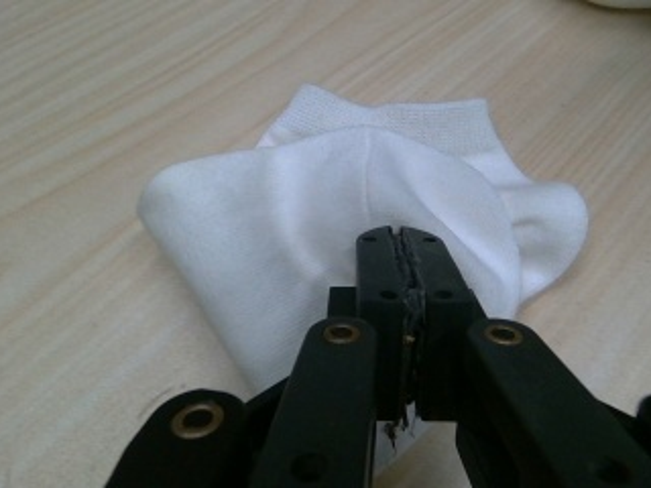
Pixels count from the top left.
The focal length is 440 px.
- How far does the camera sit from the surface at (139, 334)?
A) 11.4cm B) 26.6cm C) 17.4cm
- A)
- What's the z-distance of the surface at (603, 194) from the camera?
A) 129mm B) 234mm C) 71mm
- A)
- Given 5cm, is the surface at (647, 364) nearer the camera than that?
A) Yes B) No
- B)
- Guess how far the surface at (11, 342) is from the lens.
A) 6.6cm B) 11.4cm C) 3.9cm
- B)
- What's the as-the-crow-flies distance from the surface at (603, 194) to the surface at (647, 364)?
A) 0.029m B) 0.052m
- B)
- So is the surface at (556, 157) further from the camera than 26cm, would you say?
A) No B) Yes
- A)
